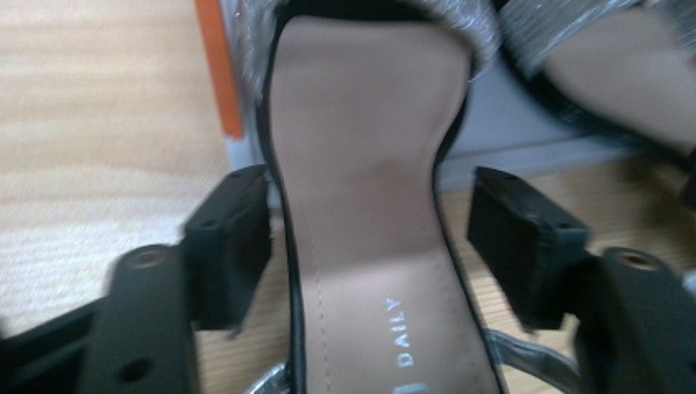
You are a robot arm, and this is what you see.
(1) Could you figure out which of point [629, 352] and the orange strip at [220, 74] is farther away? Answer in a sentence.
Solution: My answer is the orange strip at [220, 74].
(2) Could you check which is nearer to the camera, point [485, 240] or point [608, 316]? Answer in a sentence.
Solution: I'd say point [608, 316].
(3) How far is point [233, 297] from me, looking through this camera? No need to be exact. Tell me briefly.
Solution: Somewhere near 76 mm.
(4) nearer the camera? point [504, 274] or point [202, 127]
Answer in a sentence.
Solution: That's point [504, 274].
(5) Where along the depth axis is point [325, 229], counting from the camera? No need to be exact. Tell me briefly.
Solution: About 93 mm from the camera.
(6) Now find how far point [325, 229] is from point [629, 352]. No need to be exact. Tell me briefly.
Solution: About 64 mm.
